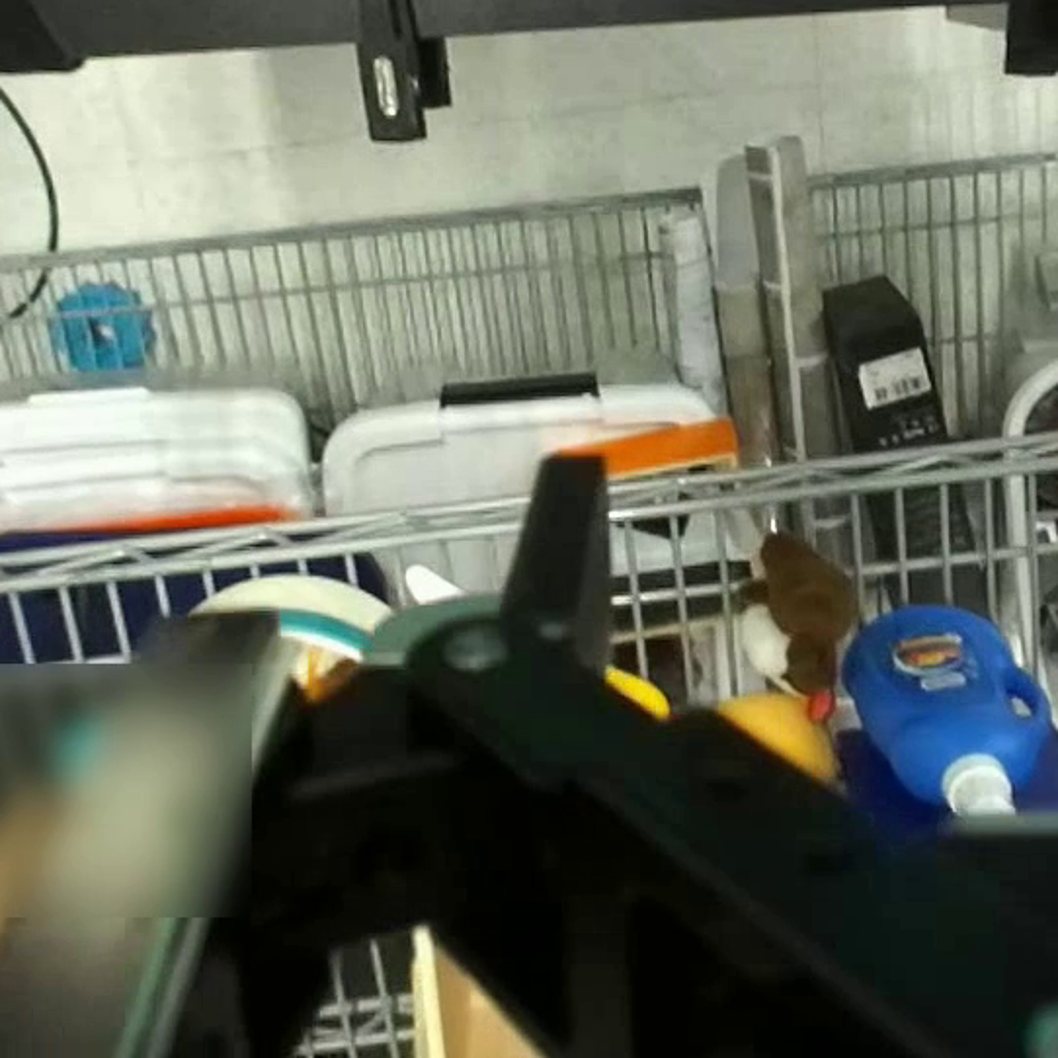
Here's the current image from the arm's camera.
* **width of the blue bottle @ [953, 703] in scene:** 7 cm
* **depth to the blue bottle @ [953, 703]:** 57 cm
